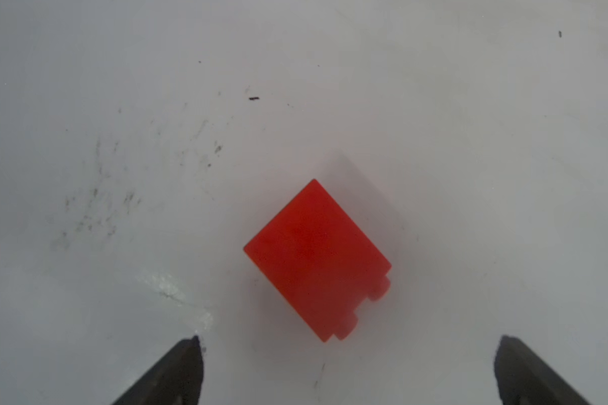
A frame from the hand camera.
What's the depth of the red lego brick @ (319, 260) in this frame? Give it in centimetres. Number only.
11.0

width check, the red lego brick @ (319, 260) vs 9.2cm: is it wider
Reply YES or NO.
NO

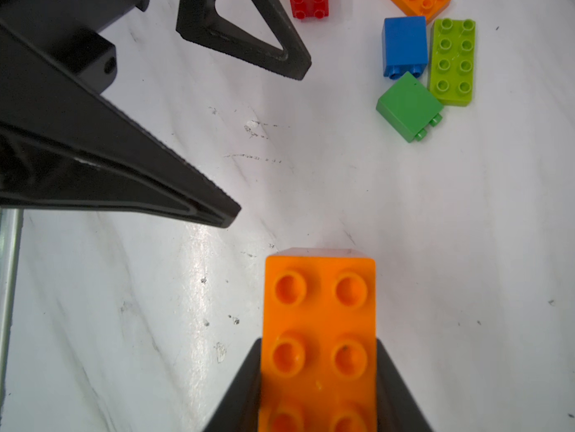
What's the depth of the blue brick @ (405, 56) in this frame? Give it in centimetres. Number only.
21.2

width check, the blue brick @ (405, 56) vs 5cm: is it wider
Reply YES or NO.
NO

